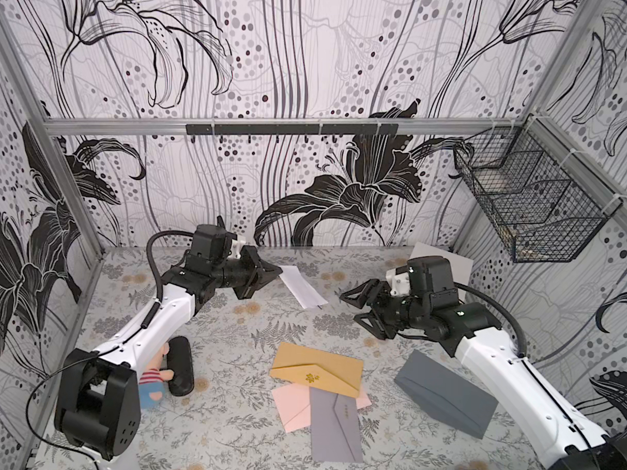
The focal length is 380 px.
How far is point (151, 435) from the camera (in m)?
0.863
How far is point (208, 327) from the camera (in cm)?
105.0
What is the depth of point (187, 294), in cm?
60.7
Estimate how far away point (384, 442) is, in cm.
84.9
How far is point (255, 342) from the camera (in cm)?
101.3
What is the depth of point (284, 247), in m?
1.271
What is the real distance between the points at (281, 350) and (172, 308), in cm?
48.6
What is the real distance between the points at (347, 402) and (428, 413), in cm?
18.3
